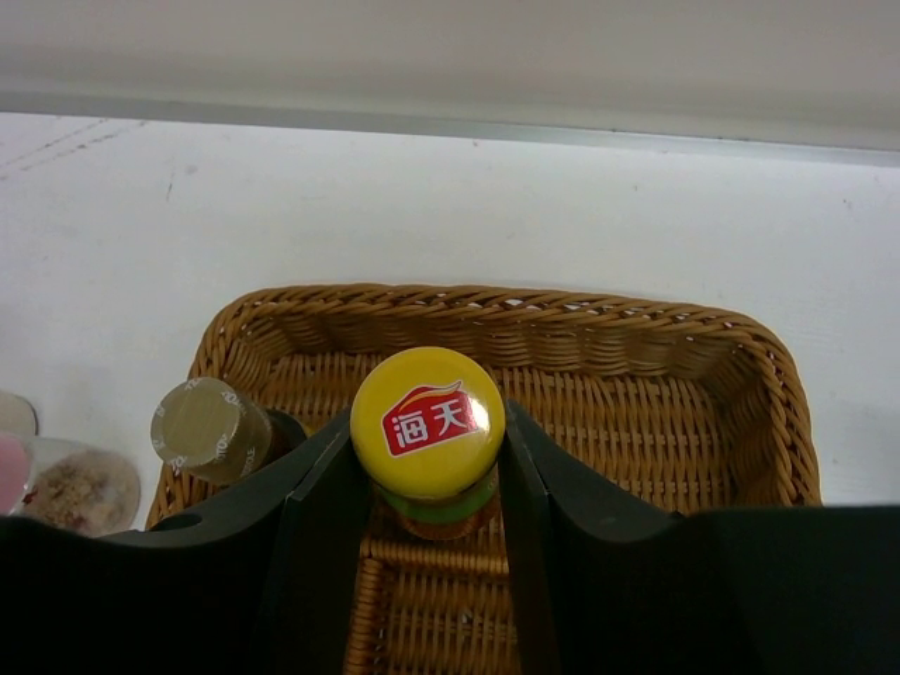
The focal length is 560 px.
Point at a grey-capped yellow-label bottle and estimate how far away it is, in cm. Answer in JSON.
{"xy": [198, 426], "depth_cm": 16.1}
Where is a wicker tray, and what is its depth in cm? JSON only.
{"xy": [506, 304], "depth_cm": 28.3}
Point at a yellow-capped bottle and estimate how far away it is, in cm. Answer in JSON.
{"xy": [429, 416], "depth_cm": 11.6}
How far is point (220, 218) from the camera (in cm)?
39.3
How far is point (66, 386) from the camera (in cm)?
34.9
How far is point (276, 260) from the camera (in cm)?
37.3
